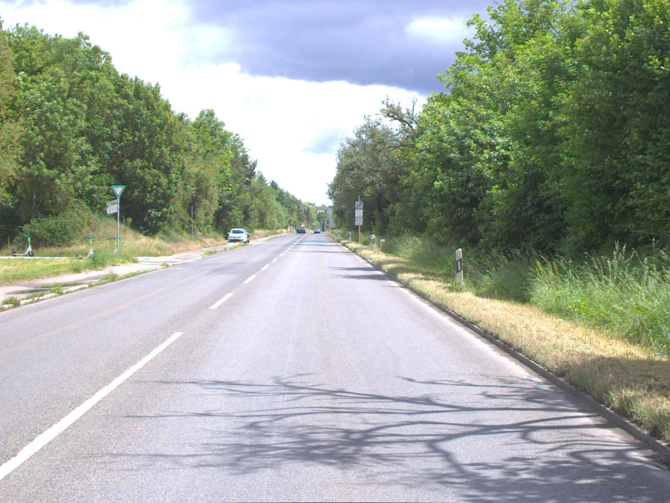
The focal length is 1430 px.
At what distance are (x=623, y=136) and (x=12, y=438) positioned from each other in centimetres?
2301

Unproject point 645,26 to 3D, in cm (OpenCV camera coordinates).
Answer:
(631, -455, 2920)

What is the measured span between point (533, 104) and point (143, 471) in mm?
36916

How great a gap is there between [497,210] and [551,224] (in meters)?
5.38

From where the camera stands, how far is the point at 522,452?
998cm

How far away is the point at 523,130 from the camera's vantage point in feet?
124

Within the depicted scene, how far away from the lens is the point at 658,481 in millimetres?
8833

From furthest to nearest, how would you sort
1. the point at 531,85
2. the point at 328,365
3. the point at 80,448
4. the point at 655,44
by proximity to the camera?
1. the point at 531,85
2. the point at 655,44
3. the point at 328,365
4. the point at 80,448

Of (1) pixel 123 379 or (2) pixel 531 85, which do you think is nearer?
(1) pixel 123 379

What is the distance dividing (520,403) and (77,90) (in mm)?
69550

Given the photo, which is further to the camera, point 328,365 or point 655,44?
point 655,44

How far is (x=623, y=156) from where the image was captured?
31237mm

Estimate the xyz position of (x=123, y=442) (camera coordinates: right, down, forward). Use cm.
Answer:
(-148, 133, 1004)

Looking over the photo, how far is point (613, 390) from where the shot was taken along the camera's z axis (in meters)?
12.1

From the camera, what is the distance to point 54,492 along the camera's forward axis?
8.25 m

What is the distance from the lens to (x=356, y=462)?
939 centimetres

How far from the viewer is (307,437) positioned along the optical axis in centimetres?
1057

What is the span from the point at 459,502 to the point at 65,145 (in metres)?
73.5

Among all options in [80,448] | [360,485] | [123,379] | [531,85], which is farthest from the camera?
[531,85]

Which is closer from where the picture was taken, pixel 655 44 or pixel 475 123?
pixel 655 44

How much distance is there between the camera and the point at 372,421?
11412mm

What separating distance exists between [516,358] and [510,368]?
1307mm

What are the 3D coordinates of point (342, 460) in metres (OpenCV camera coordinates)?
(0.05, 1.38, 9.55)
